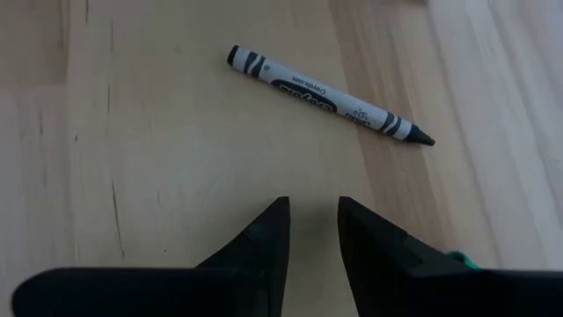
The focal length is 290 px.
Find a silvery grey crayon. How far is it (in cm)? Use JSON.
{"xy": [244, 61], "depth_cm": 10.9}
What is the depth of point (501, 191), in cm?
12.4
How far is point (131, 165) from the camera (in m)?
0.10
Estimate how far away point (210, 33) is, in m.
0.11
